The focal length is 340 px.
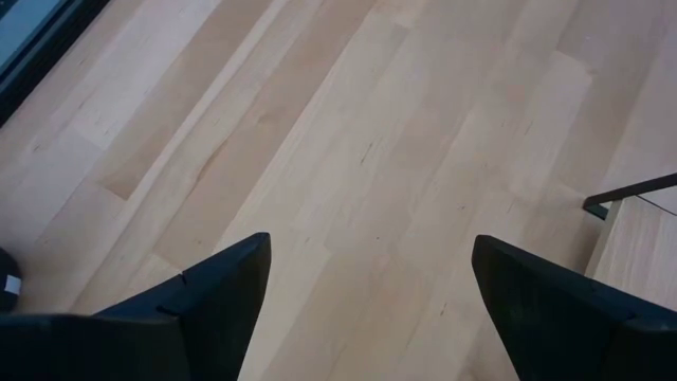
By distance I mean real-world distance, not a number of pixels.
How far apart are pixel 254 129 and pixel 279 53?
86mm

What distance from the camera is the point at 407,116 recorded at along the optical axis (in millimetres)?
337

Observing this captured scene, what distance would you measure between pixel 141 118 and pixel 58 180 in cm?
9.4

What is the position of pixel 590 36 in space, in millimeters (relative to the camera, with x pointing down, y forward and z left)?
(-166, 359, -264)

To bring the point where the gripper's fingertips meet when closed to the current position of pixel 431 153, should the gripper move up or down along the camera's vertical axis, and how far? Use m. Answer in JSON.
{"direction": "up", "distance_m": 0.057}

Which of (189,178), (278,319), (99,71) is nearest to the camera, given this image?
(278,319)

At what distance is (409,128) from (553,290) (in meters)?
0.28

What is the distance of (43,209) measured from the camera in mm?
313

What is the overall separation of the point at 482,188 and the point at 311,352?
0.21m

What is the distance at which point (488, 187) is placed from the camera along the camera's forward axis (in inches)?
12.69

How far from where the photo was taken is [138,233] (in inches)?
12.19

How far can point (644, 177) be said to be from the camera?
32.6 cm

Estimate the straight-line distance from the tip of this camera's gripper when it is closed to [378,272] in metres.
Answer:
0.20

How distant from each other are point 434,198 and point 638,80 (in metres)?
0.25

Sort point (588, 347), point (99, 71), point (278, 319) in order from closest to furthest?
point (588, 347) < point (278, 319) < point (99, 71)

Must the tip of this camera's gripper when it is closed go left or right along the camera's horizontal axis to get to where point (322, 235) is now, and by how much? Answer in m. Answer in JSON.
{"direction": "left", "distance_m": 0.028}

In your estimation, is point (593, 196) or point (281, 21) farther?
point (281, 21)

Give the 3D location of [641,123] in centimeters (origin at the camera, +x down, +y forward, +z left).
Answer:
(-7.0, 33.8, -30.0)

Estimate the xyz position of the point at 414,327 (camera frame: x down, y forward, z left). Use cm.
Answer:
(11.6, 29.6, -6.3)

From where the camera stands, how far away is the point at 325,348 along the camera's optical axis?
0.955ft

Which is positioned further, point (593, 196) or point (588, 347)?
point (593, 196)

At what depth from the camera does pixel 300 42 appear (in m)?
0.35

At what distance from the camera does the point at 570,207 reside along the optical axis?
0.32 metres

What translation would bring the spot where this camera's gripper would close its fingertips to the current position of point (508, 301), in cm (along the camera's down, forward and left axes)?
(0.8, -2.3, -3.2)

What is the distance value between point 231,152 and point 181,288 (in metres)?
0.27

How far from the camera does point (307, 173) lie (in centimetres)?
32.4

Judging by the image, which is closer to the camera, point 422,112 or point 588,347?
point 588,347
